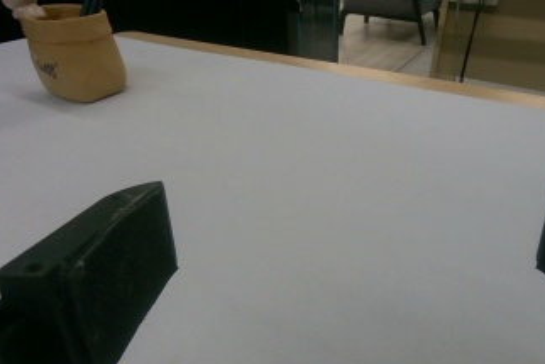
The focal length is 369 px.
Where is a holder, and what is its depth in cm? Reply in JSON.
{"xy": [73, 55], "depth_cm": 34.1}
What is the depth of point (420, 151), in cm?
29.8
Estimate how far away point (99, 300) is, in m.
0.061
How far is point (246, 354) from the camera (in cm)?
15.9
